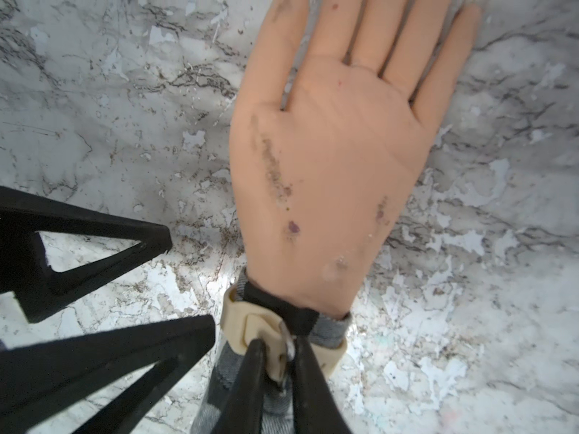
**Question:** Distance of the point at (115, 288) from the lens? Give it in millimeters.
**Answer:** 166

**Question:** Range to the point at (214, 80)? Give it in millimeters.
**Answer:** 138

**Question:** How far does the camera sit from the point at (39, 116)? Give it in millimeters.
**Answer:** 155

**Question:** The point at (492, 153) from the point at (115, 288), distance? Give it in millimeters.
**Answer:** 240

